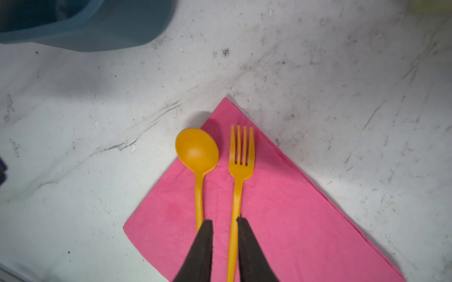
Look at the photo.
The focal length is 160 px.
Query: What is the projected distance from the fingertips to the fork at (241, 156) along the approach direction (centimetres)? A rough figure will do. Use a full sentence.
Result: In the pointing direction, the distance still to close between the jaws and the fork at (241, 156) is 6 cm.
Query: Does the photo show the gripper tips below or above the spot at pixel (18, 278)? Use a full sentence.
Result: In the photo, the gripper tips are above the spot at pixel (18, 278).
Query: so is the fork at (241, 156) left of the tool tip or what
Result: no
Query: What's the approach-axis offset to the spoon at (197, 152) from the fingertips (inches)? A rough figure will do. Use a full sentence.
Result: The approach depth from the fingertips to the spoon at (197, 152) is about 2 in.
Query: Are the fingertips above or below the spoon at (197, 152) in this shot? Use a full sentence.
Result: In the shot, the fingertips are below the spoon at (197, 152).
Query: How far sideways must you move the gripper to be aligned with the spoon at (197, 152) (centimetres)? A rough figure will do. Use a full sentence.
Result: Relative to the jaws, the side-to-side position of the spoon at (197, 152) is 2 cm left.
